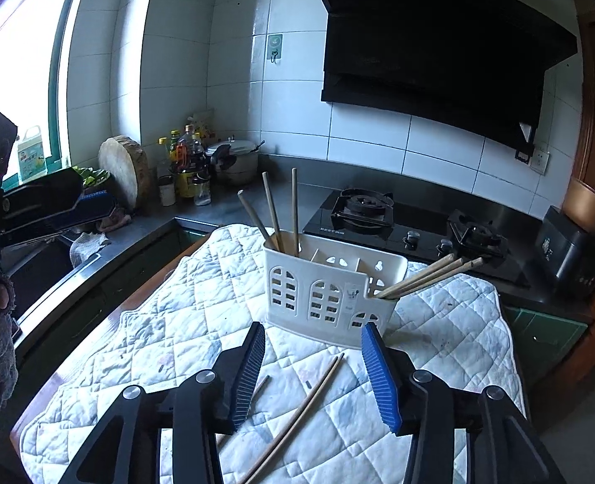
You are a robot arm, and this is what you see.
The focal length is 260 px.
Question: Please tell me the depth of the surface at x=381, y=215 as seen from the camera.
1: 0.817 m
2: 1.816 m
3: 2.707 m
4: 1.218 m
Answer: 1

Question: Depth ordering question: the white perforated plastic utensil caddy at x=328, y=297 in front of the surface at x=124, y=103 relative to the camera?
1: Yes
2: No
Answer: 1

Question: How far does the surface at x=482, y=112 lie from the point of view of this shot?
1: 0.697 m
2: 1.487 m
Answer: 1

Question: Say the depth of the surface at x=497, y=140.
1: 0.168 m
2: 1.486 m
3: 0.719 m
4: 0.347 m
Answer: 3

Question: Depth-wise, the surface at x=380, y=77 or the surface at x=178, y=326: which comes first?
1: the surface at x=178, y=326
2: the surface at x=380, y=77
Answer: 1

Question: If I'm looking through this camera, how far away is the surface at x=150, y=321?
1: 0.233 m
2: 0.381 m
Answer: 2

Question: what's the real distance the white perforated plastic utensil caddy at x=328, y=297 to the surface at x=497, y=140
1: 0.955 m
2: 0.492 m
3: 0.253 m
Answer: 1

